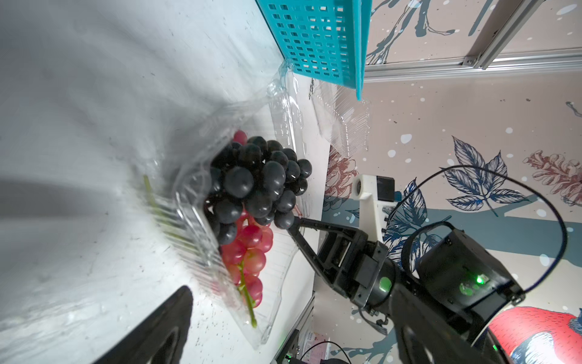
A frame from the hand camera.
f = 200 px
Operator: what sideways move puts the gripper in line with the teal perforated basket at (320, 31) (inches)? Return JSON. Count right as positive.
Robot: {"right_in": 1.2}
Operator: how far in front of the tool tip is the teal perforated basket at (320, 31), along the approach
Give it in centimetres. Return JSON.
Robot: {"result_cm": 18.6}
